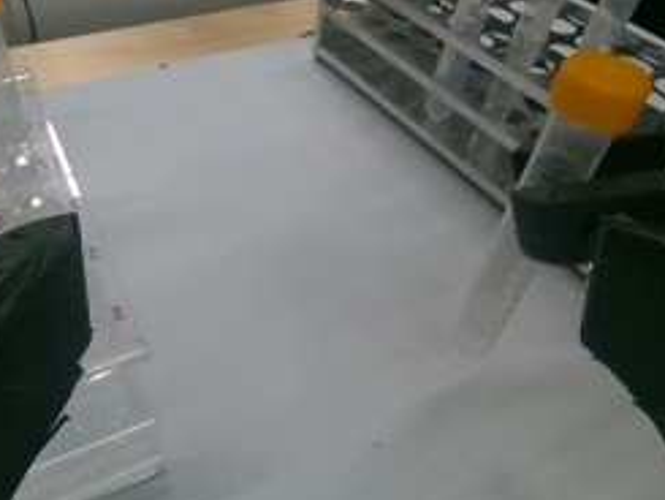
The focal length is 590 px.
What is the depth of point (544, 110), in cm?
28.9
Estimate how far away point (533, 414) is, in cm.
23.1
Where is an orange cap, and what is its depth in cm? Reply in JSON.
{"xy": [598, 91], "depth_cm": 13.4}
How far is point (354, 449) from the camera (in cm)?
21.5
